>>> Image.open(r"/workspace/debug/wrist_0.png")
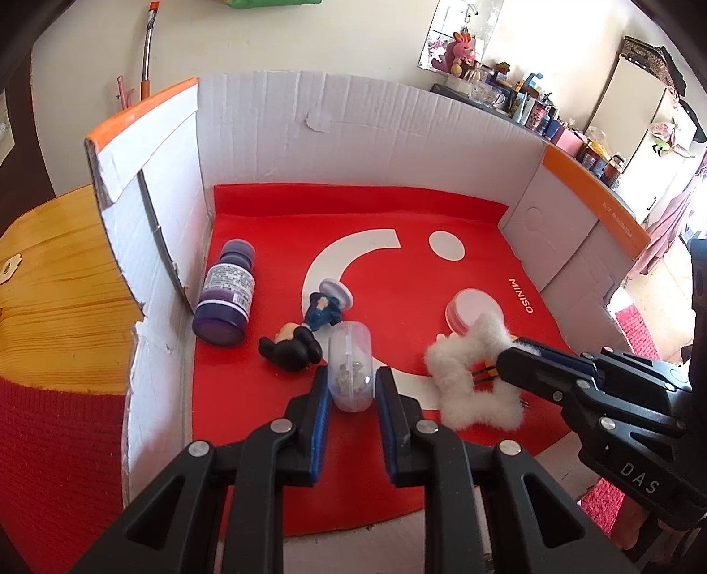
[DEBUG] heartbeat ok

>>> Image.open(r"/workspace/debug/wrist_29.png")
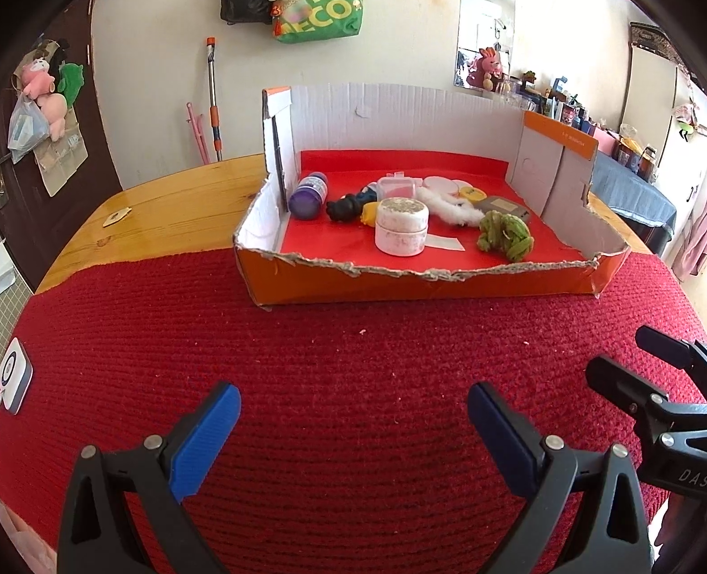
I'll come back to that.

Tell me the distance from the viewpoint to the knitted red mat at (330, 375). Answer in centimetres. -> 12.7 cm
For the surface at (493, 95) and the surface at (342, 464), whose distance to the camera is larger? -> The surface at (493, 95)
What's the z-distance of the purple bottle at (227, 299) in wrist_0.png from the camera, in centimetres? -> 11.6 cm
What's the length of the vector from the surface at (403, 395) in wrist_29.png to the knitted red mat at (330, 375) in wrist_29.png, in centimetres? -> 3.6 cm
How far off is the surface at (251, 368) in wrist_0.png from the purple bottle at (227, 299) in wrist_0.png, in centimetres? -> 3.5 cm
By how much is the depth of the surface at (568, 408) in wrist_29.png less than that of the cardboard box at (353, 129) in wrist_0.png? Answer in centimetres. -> 5.2 cm
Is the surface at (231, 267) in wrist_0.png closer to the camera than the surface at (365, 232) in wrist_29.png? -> Yes
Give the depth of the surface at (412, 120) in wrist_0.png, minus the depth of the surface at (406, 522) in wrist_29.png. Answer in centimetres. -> 8.2 cm
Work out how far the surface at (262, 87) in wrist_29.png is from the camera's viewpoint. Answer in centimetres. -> 90.0 cm
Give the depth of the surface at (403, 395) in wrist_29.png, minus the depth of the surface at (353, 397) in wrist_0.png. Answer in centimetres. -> 2.4 cm
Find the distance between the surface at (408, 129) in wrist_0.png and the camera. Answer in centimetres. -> 16.5 cm
